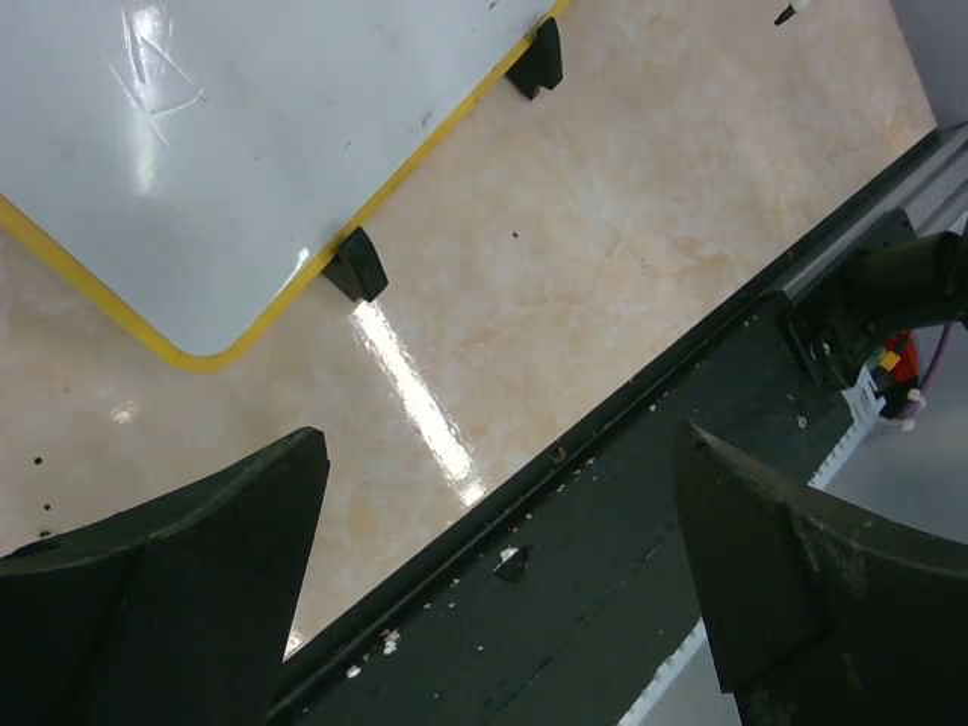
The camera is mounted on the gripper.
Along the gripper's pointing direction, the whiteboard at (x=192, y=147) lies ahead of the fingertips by 0.08 m.
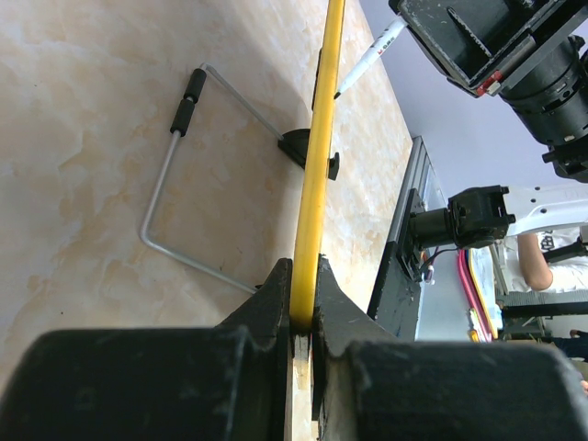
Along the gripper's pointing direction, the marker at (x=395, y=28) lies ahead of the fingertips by 0.19 m.
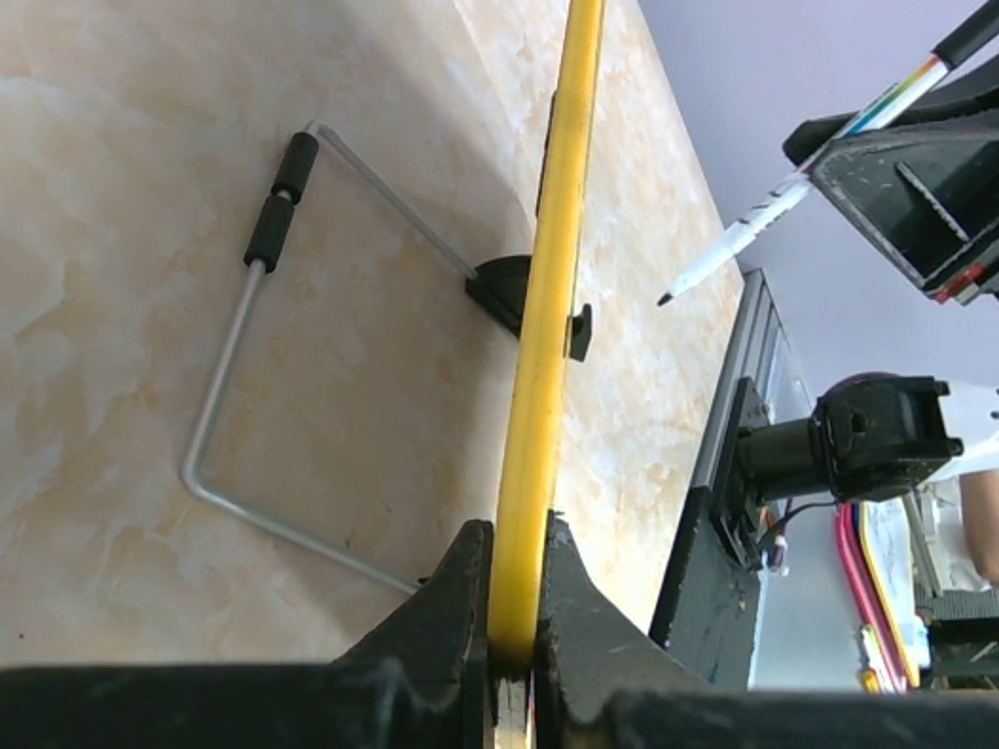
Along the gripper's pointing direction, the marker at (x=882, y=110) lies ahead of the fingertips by 0.18 m.
